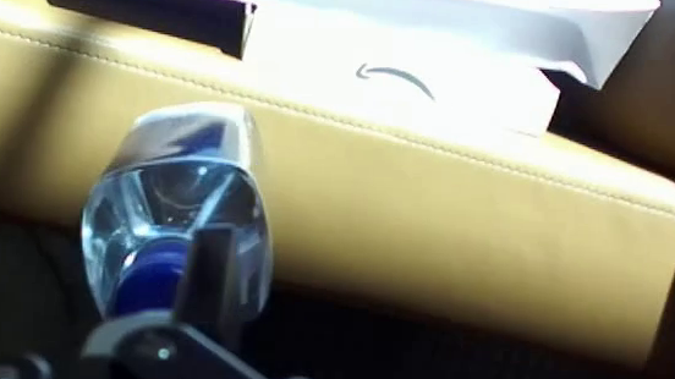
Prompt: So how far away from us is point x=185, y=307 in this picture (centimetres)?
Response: 13 centimetres.

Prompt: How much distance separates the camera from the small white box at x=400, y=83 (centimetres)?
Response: 45 centimetres.

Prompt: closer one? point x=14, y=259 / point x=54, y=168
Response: Point x=54, y=168.

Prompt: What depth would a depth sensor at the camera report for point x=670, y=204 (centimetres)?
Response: 46 centimetres.

